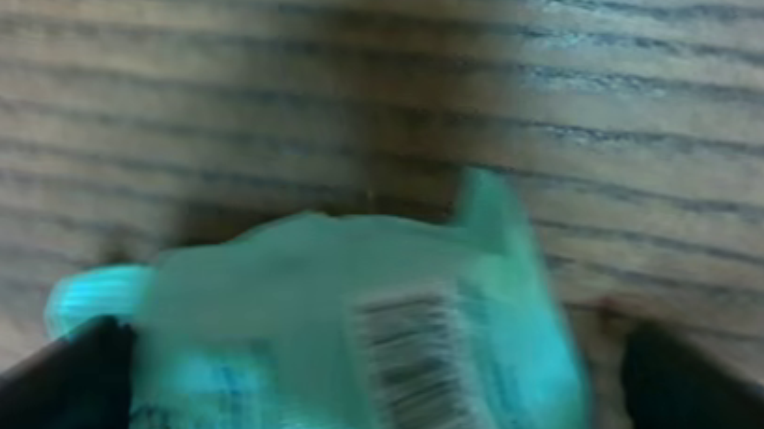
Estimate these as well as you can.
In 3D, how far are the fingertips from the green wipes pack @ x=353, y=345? 0.5 inches
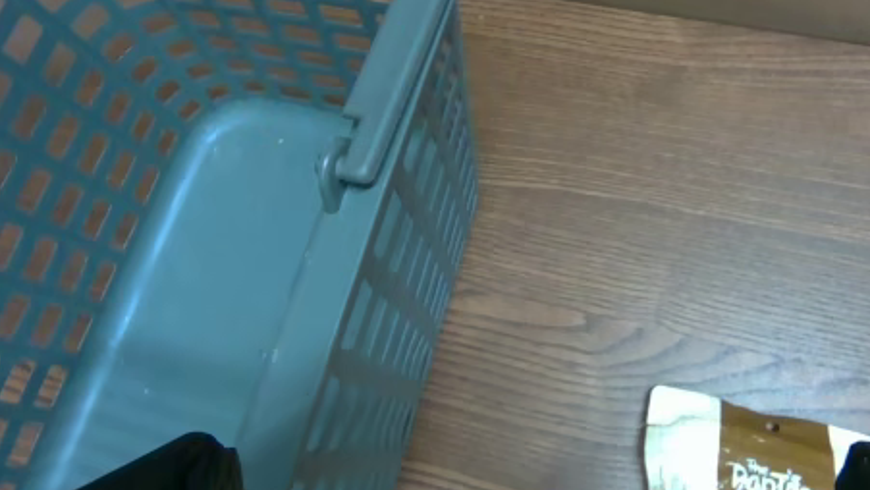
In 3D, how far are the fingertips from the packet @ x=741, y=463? 12.4 inches
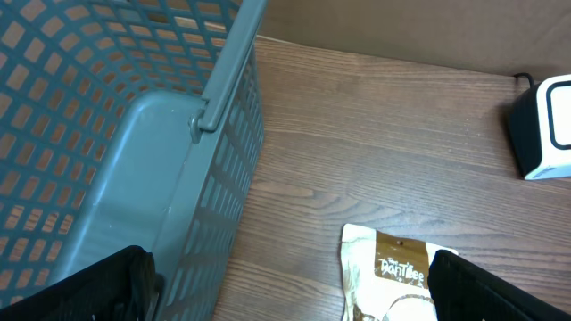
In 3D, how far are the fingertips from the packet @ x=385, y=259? 12.4 inches
